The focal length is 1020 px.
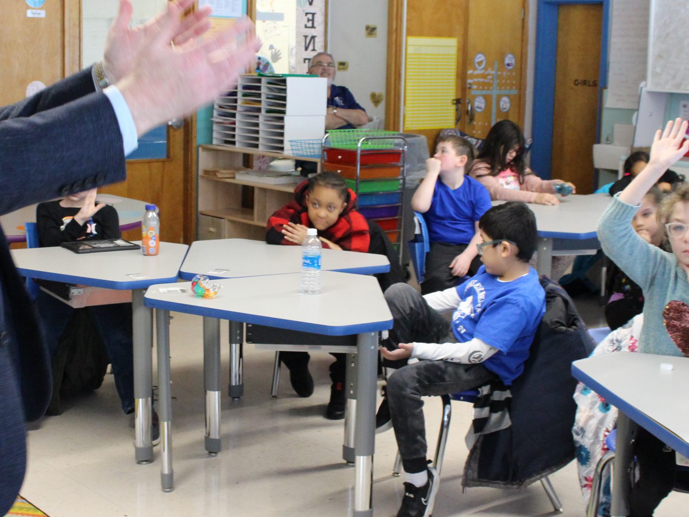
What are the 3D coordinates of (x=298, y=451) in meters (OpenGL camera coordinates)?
(-0.18, -0.75, -4.01)

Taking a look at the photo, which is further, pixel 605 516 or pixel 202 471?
pixel 202 471

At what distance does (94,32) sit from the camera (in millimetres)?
6612

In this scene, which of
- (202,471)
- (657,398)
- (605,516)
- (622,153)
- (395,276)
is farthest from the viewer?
(622,153)

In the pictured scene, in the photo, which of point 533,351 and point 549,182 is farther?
point 549,182

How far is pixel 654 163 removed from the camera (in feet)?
9.75

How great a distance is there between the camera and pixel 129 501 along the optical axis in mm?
3478

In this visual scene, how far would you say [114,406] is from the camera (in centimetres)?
449

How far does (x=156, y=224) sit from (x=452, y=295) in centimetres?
129

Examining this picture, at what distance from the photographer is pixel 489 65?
29.1 feet

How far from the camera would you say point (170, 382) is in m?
3.65

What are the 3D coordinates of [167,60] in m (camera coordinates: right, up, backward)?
(-0.20, 0.22, -1.12)

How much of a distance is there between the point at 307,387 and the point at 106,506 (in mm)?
1416

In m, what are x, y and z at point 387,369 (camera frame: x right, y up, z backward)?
(0.20, -0.51, -4.72)

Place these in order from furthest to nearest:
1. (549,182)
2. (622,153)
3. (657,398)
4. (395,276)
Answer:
(622,153), (549,182), (395,276), (657,398)

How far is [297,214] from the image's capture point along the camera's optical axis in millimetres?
4780

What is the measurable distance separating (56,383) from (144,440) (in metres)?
0.72

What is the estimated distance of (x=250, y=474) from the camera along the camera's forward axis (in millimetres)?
3758

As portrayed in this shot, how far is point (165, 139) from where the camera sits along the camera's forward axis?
702 cm

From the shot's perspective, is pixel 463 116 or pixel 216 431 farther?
pixel 463 116

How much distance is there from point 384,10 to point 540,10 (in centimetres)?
162

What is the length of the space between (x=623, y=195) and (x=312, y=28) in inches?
229

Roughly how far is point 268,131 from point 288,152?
0.30 metres
